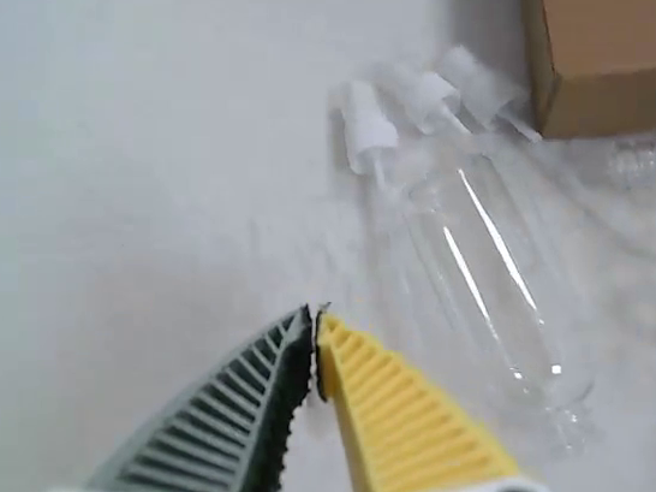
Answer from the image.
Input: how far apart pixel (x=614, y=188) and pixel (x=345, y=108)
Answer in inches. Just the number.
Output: 4.8
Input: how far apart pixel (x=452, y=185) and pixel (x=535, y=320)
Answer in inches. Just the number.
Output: 2.6
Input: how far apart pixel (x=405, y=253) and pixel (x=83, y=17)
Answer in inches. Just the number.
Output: 9.8
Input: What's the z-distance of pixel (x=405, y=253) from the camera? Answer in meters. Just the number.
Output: 0.232
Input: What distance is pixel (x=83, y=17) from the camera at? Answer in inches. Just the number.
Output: 13.0
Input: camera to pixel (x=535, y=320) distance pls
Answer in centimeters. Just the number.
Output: 21.0
